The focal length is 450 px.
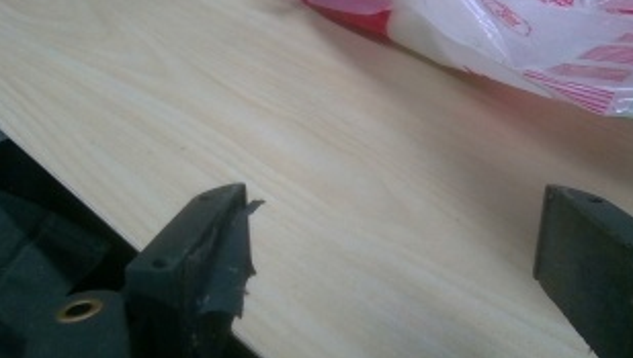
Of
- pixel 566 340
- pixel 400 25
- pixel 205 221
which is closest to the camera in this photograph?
pixel 205 221

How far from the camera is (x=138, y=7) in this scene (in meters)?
0.245

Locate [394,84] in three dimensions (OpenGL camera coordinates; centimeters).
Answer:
(3.4, 4.1, -19.1)

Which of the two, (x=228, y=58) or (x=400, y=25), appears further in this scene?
(x=228, y=58)

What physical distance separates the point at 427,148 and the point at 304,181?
0.161ft

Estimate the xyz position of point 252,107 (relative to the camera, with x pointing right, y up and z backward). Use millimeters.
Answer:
(-27, 31, -193)

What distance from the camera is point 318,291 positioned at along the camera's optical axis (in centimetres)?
14.5

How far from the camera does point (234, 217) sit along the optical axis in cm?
9.2

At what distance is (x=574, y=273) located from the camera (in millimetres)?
84

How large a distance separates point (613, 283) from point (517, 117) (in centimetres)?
11.4

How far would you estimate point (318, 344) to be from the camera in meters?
0.135

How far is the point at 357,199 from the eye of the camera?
0.162 metres

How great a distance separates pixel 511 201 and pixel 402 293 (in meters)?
0.052

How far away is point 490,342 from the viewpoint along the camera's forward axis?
0.128m

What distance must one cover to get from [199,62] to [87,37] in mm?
67

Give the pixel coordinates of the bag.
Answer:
(533,5)

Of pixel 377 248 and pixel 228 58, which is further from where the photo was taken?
pixel 228 58

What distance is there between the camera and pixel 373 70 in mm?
198
